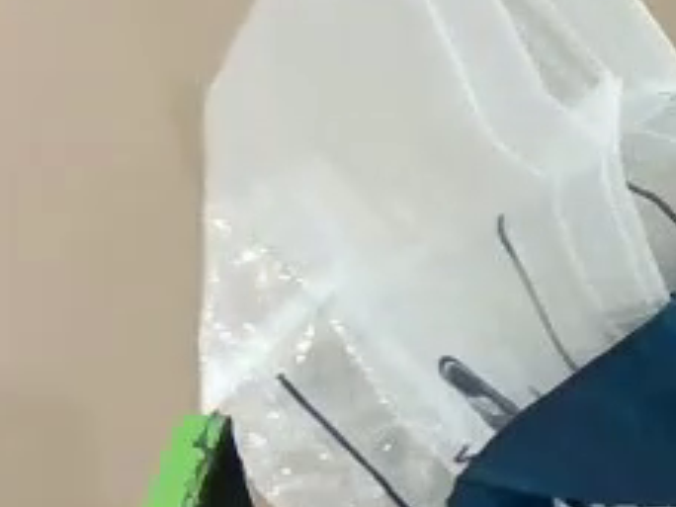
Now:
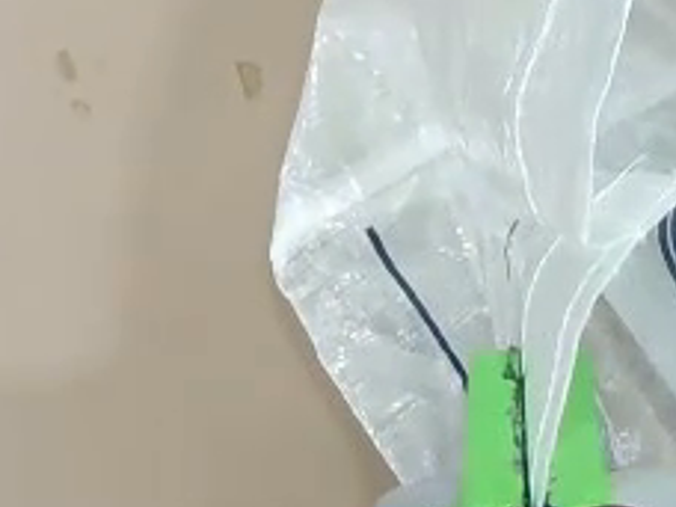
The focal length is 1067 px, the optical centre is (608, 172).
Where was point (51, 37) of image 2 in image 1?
out of view
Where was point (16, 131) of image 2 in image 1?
out of view
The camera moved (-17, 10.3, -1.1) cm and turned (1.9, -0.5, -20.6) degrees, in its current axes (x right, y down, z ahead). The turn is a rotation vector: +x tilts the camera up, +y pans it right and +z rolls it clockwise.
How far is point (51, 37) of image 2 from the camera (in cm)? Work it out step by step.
In image 1: out of view, so can't triangulate
Depth ≈ 31.0 cm
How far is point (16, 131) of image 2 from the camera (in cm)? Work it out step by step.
In image 1: out of view, so can't triangulate
Depth ≈ 30.3 cm
